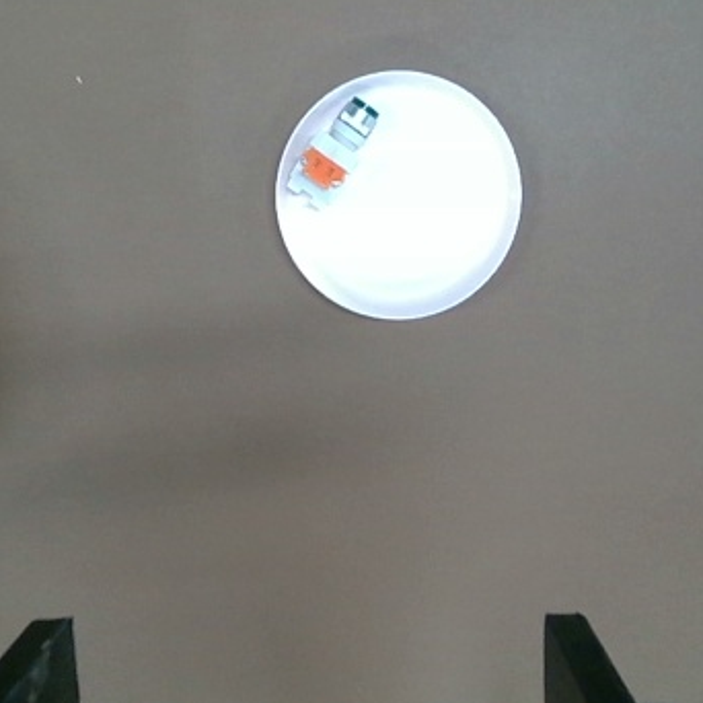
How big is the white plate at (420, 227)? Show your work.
Real size ≈ 18.4 cm
Edge pixels: (311, 282), (485, 108)
Size in the image = √((485 − 311)² + (282 − 108)²) = 246 px
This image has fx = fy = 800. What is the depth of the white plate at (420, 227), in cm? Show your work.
Depth = focal length × real size ÷ size in the image = 800 × 18.4 ÷ 246 = 59.8 cm
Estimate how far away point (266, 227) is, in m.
0.62
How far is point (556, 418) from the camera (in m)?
0.64
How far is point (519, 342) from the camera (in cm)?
63.1
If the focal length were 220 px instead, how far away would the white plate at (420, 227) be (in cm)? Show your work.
Depth = focal length × real size ÷ size in the image = 220 × 18.4 ÷ 246 = 16.5 cm
